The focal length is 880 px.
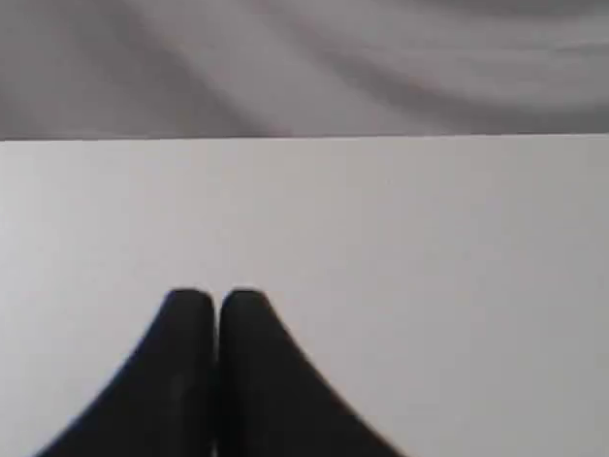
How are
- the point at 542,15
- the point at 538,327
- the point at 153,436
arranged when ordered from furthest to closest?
the point at 542,15, the point at 538,327, the point at 153,436

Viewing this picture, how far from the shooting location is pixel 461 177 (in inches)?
25.92

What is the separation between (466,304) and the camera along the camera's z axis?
0.56 metres

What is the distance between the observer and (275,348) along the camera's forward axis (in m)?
0.10

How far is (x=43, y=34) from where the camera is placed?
106.3 centimetres

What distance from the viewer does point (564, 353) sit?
0.54 meters

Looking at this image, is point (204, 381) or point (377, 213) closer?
point (204, 381)

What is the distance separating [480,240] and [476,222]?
0.059 ft

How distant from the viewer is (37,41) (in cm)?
107.0

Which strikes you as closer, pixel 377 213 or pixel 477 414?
pixel 477 414

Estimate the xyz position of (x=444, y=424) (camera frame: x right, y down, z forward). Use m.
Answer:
(0.074, 0.104, 0.498)

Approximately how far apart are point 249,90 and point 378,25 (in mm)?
180

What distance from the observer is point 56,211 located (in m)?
0.62

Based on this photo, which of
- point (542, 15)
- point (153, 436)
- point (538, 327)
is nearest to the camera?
point (153, 436)

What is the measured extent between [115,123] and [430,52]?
0.42 m

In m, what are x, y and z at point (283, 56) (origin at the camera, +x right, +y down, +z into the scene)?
(-0.025, -0.211, 1.071)

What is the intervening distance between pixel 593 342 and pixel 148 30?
0.69m

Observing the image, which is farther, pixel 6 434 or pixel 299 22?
pixel 299 22

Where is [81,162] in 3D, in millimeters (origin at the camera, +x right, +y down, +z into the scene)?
(-171, -50, 662)

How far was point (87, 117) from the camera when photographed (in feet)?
3.75

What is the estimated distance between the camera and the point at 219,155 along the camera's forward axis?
67.2cm

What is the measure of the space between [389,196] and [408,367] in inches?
6.06
